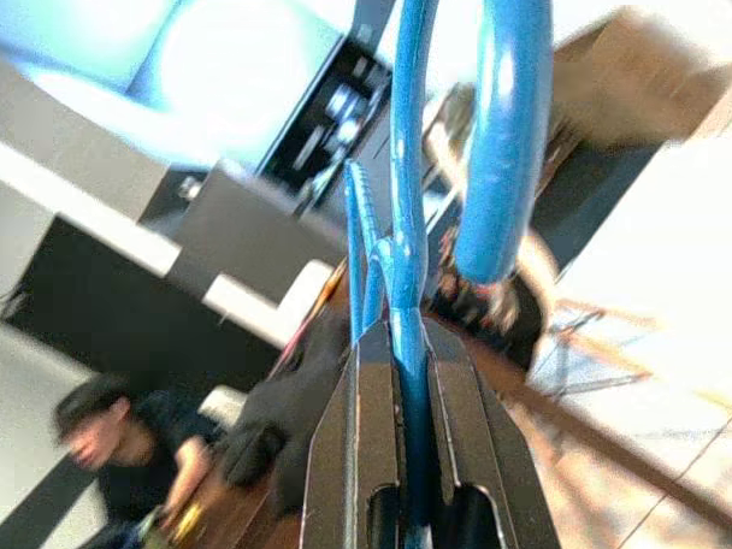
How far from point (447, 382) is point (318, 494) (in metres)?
0.03

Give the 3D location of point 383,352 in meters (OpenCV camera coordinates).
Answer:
(0.003, 0.014, 0.087)

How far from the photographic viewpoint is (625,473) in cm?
68.8

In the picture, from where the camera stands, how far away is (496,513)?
0.06m

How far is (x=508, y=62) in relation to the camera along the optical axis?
0.06m

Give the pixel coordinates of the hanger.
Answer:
(401, 263)

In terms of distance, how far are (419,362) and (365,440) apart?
0.02 meters

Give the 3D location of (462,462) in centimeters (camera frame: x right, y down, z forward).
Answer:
(1.3, 2.6, 6.7)

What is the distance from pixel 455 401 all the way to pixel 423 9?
7.4cm

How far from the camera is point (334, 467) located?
7.0cm

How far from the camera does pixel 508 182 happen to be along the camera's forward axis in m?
0.06

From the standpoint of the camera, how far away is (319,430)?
0.08m

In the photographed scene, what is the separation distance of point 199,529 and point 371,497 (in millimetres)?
885

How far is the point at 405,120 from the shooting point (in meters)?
0.10

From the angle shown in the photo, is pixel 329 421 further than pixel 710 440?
No

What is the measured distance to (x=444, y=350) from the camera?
3.44 inches
